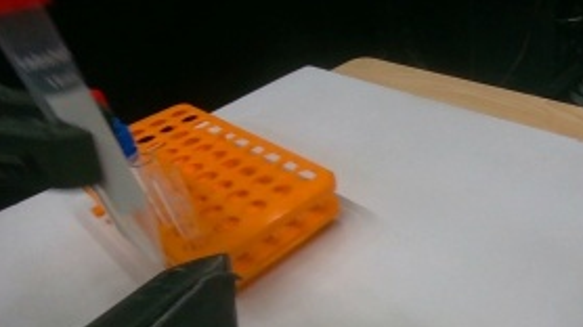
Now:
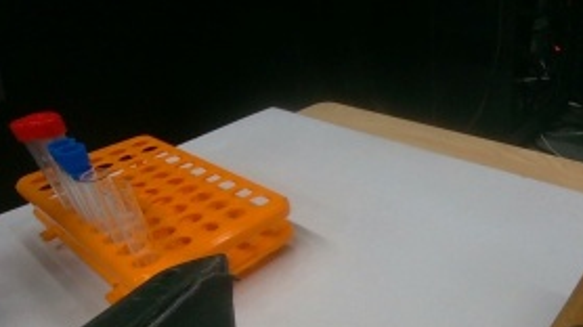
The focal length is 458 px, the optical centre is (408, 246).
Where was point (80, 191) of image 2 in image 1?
[124, 170]
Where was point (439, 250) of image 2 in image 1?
[492, 225]
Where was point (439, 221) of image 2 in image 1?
[490, 192]
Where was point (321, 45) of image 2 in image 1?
out of view
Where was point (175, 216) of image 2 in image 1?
[221, 194]
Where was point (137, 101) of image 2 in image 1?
[170, 60]
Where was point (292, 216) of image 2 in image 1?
[339, 190]
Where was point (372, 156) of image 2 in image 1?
[415, 118]
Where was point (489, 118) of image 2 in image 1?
[530, 64]
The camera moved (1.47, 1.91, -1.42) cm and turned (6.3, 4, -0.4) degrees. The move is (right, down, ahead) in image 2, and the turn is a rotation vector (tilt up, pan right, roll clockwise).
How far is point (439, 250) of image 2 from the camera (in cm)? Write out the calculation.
Match in image 1: (492, 225)
Lens distortion: small
Corrected for the turn = (492, 225) rotated by (-6.3, -4, 0.4) degrees = (459, 276)
Shift in y = 276 - 250 = 26 px
Pixels from centre = 276 - 246 = 30 px
Depth = (focal length * move down - pixels from centre * move ahead) / shift = (458 * 1.91 - 30 * (-1.42)) / 26 = (874.78 - (-42.6)) / 26 = 917.38 / 26 = 35.3 cm
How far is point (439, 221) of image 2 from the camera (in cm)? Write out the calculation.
Match in image 1: (490, 192)
Lens distortion: small
Corrected for the turn = (490, 192) rotated by (-6.3, -4, 0.4) degrees = (457, 243)
Shift in y = 243 - 221 = 22 px
Pixels from centre = 243 - 246 = -3 px
Depth = (focal length * move down - pixels from centre * move ahead) / shift = (458 * 1.91 - (-3) * (-1.42)) / 22 = (874.78 - 4.26) / 22 = 870.52 / 22 = 39.6 cm
